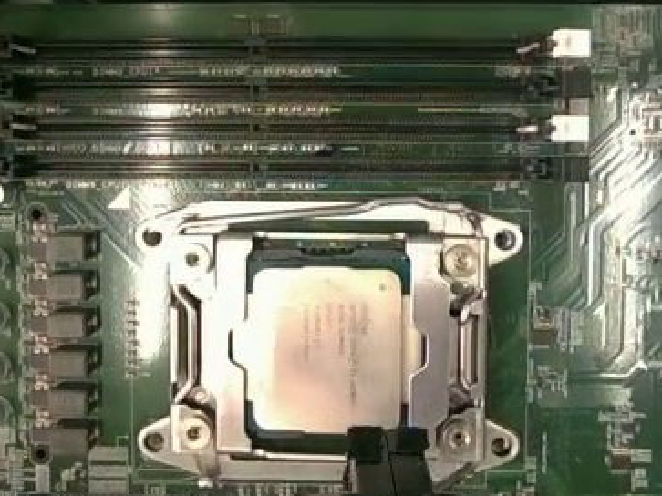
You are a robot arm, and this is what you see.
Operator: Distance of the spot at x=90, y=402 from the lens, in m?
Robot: 0.198m
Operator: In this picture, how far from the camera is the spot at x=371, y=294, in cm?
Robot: 18.7cm
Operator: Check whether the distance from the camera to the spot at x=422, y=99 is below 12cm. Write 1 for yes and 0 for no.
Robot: 0
